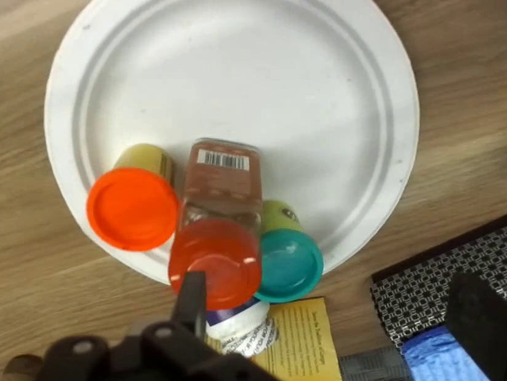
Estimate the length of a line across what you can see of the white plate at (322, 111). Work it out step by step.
Actual size: about 21.8 cm
Edge pixels: (45, 142), (417, 142)
Size in the image = 417 - 45 = 372 px
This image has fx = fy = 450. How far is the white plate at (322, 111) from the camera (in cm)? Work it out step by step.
Depth = focal length * actual size / size in the image = 450 * 21.8 / 372 = 26.4 cm
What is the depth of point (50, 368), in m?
0.10
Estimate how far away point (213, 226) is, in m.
0.20
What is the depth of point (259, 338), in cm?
28.3
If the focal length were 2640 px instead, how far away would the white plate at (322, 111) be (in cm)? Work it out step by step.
Depth = focal length * actual size / size in the image = 2640 * 21.8 / 372 = 154.7 cm
